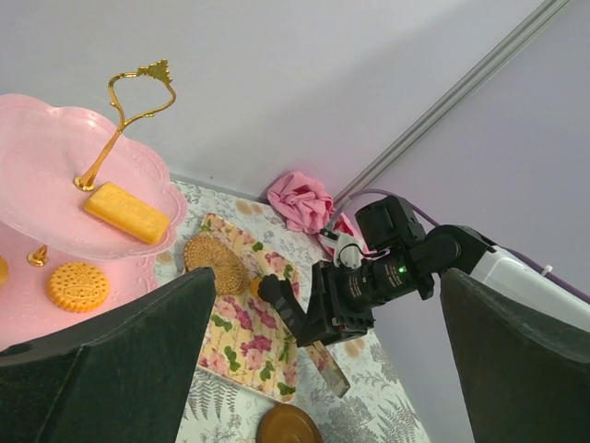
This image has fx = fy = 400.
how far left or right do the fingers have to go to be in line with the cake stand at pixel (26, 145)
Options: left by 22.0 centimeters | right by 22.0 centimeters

left by 22.0 centimeters

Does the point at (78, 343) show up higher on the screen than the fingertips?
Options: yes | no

no

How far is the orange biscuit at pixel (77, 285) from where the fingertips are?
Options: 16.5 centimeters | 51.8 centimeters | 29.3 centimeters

29.3 centimeters

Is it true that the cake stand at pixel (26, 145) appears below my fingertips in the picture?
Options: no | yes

no

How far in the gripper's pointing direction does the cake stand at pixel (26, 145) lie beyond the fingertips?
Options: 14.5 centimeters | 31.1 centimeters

14.5 centimeters

